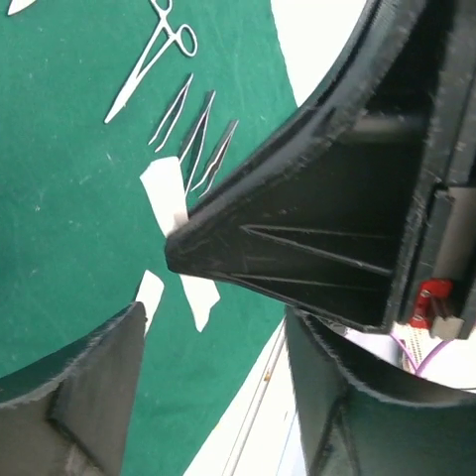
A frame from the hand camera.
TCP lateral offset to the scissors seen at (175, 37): Left by 1.8 inches
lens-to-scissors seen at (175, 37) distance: 13.8 inches
